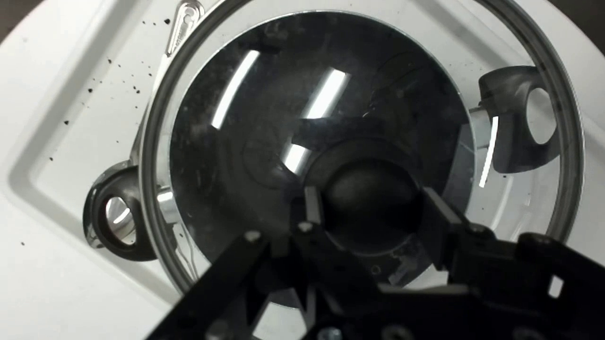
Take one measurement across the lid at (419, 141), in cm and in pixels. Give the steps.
Physical size ≈ 25.4 cm
Edge pixels: (142, 147), (581, 138)
Size in pixels = √((581 - 142)² + (147 - 138)²) = 439 px
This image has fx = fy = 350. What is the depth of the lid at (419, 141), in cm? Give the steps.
Depth = focal length · physical size / size in pixels = 350 · 25.4 / 439 = 20.3 cm
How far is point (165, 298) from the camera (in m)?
0.43
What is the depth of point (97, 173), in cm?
41.9
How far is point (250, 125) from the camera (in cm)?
20.5
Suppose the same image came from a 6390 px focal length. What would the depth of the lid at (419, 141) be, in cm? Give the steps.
Depth = focal length · physical size / size in pixels = 6390 · 25.4 / 439 = 369.7 cm
